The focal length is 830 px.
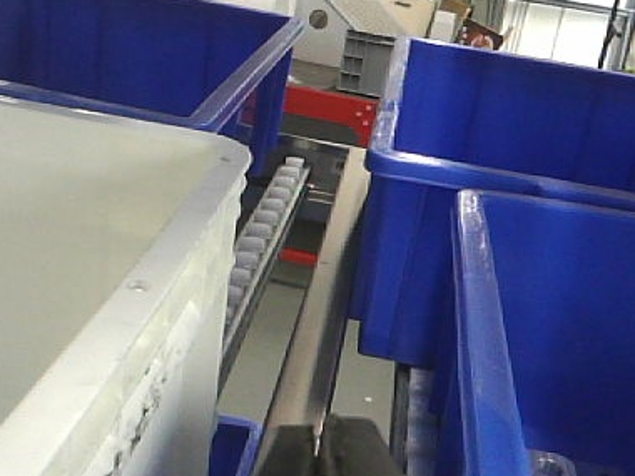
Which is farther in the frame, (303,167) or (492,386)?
(303,167)

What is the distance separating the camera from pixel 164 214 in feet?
1.267

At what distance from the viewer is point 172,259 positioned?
270 mm

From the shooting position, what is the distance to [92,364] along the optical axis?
21.0 centimetres

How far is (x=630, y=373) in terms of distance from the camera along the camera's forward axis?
56.8 centimetres

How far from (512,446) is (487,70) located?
31.76 inches

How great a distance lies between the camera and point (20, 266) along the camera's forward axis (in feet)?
1.332

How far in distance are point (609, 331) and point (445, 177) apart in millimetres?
152

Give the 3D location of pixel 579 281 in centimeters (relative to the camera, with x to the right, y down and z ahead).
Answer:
(17.5, 2.9, 55.1)

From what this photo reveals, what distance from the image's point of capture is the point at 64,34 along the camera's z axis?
1.048 metres

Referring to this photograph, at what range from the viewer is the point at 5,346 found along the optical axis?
42.4 cm

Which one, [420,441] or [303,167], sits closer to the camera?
[420,441]

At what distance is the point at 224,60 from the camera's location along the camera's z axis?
102.9cm

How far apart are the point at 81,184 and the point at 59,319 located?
75mm

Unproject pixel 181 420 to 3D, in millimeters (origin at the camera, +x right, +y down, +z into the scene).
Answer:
(-52, 69, 313)

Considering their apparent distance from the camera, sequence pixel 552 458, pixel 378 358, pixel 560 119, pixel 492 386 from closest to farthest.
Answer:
1. pixel 492 386
2. pixel 552 458
3. pixel 378 358
4. pixel 560 119

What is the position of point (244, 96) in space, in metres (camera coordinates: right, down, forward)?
(-0.060, -0.117, 0.683)

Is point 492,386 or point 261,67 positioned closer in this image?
point 492,386

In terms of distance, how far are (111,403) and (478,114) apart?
884mm

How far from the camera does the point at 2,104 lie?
1.252ft

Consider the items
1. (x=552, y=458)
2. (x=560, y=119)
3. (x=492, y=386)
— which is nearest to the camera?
(x=492, y=386)

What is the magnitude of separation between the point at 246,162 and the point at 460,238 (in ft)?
0.572

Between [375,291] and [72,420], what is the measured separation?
1.491ft
